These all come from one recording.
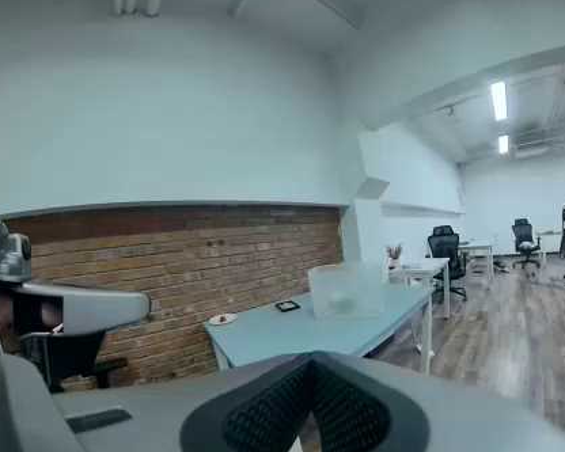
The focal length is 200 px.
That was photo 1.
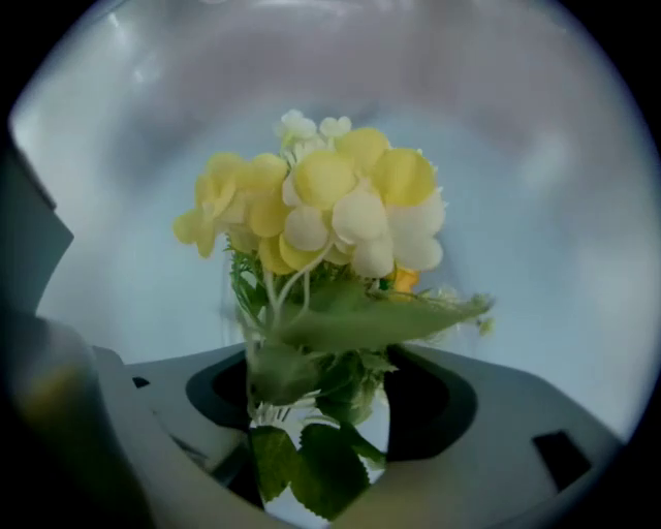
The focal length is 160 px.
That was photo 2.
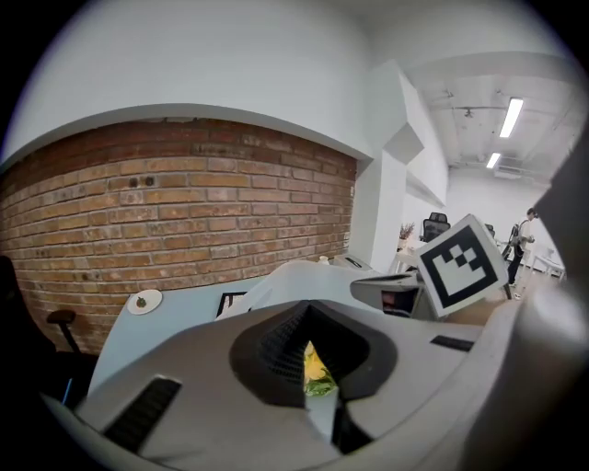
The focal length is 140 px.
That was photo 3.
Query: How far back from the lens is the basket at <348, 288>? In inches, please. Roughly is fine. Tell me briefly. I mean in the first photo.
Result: Approximately 33 inches.
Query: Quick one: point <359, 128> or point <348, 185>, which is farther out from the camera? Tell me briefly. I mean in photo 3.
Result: Farther: point <348, 185>
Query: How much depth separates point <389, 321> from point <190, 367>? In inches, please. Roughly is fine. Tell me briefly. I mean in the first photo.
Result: 9 inches.
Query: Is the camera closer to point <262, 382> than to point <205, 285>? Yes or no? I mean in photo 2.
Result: yes
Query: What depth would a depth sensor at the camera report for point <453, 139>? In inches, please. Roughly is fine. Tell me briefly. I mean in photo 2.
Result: Somewhere near 8 inches.
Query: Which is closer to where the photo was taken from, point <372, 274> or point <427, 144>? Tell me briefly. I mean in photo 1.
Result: point <372, 274>
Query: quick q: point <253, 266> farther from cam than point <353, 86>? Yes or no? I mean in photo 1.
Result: no
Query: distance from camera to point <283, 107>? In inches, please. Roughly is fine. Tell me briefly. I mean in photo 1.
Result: Close to 56 inches.
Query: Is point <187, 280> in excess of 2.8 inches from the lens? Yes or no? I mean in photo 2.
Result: yes
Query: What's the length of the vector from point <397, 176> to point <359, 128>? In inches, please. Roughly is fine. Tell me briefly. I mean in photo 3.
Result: Somewhere around 17 inches.
